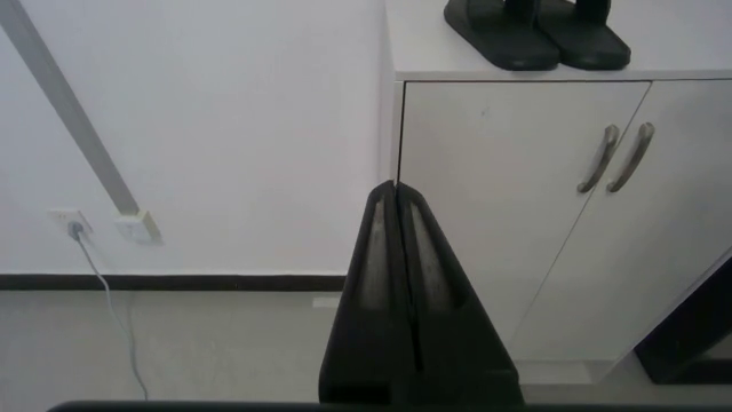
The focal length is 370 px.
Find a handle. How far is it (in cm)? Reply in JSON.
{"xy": [611, 131], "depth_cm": 34.0}
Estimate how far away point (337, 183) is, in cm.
69.1
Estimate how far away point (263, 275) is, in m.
0.87
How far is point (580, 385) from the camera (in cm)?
78.9
